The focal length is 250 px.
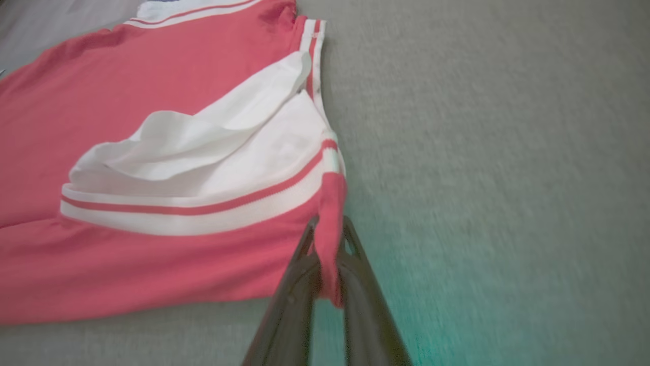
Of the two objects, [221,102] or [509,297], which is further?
[221,102]

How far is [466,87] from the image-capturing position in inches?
5.77

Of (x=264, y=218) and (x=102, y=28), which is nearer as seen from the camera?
(x=264, y=218)

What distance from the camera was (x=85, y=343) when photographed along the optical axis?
0.12 metres

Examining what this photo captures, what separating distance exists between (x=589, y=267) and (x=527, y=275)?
2.9 centimetres

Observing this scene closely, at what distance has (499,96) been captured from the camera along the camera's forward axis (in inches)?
5.58

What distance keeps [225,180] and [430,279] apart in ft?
0.36

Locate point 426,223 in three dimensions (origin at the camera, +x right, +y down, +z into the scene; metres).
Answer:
(0.050, 0.010, 0.122)

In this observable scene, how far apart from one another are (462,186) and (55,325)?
0.758 ft

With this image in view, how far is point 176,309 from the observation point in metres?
0.12

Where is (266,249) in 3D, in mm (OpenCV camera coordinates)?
(-27, 22, 117)

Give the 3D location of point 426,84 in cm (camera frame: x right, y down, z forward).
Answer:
(6.1, -7.2, 15.0)

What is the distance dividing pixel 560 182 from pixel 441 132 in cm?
6.3

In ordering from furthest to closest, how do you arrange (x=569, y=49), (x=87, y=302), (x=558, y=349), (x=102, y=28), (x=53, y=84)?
(x=102, y=28)
(x=53, y=84)
(x=569, y=49)
(x=87, y=302)
(x=558, y=349)

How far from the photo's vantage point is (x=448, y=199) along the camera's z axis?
125 millimetres

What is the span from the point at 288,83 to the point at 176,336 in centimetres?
14.4

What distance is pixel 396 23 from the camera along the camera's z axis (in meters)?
0.17

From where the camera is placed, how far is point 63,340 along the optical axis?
127mm

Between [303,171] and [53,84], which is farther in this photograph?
[53,84]

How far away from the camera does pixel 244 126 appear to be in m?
0.14

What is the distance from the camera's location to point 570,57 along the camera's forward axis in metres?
0.15

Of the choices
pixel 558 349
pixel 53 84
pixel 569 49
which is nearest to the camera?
pixel 558 349

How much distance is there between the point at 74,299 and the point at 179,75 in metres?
0.15
